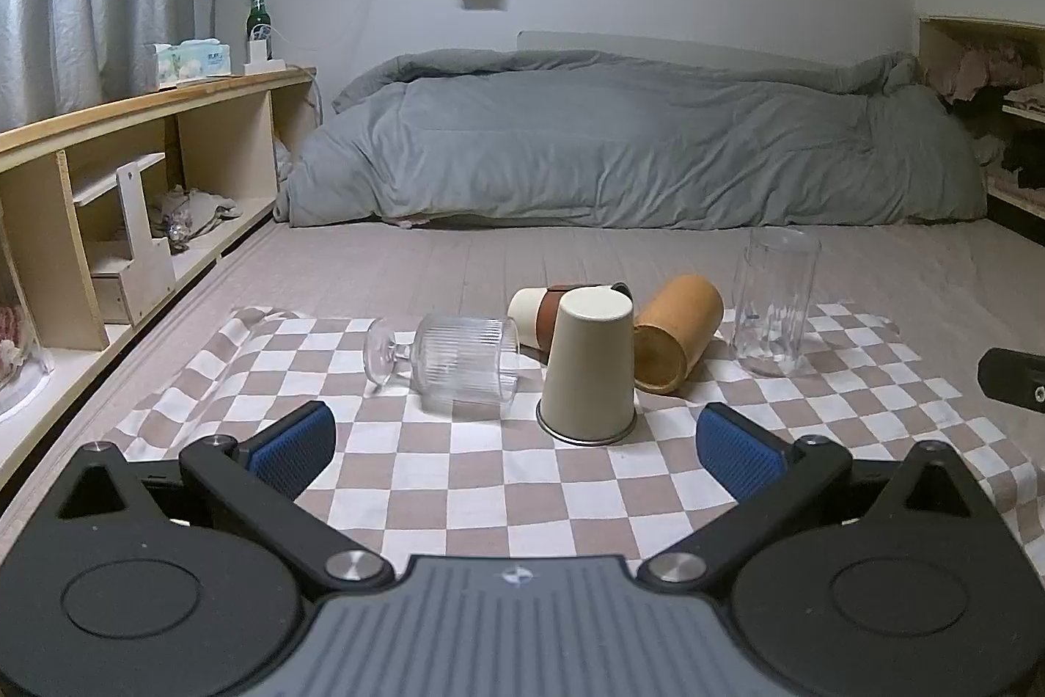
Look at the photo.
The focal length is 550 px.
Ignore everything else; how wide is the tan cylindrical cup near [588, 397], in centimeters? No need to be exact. roughly 6 cm
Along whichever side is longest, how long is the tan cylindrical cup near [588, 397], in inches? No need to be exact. Around 5 in, longest side.
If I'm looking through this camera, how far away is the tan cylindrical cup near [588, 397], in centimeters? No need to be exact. About 40 cm.
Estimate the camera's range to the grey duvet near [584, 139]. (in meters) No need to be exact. Estimated at 1.12 m.
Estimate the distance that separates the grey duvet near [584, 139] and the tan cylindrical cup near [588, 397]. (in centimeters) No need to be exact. About 83 cm apart.
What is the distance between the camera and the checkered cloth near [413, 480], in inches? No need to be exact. The depth is 14 in.
